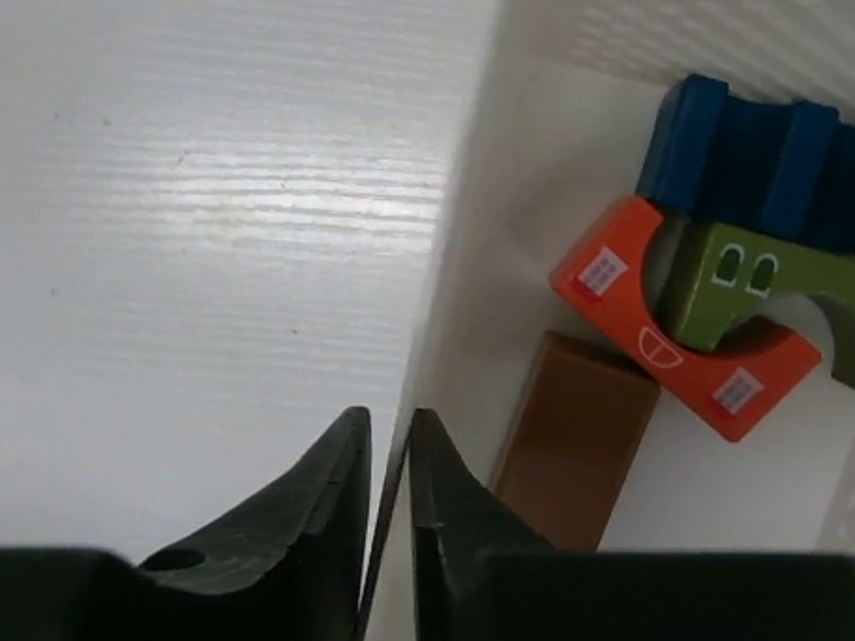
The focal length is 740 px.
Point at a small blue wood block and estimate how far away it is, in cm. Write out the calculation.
Location: (779, 169)
Endpoints: (772, 235), (805, 102)
Span in pixels = sqrt((805 - 772)^2 + (235 - 102)^2) = 137 px
True span ≈ 3.0 cm
Distance from the camera = focal length * true span / span in pixels = 740 * 3.0 / 137 = 16.2 cm
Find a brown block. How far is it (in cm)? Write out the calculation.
Location: (585, 403)
Endpoints: (513, 421), (628, 467)
Span in pixels = sqrt((628 - 513)^2 + (467 - 421)^2) = 124 px
True span ≈ 3.1 cm
Distance from the camera = focal length * true span / span in pixels = 740 * 3.1 / 124 = 18.5 cm
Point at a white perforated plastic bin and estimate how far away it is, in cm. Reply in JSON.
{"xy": [615, 8], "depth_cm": 14.9}
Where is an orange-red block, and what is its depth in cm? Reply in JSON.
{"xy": [732, 385], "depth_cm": 17.9}
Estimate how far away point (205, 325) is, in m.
0.23
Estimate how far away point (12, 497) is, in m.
0.24
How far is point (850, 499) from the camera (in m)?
0.20
